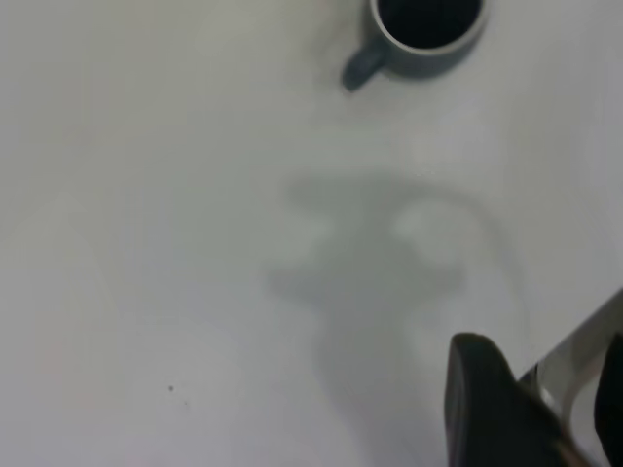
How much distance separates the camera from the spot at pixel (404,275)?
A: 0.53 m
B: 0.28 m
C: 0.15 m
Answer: A
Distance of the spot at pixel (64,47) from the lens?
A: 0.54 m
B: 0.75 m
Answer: A
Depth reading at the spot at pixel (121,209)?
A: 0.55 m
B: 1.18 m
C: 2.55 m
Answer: A
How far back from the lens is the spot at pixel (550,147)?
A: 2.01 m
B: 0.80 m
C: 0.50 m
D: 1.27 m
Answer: C
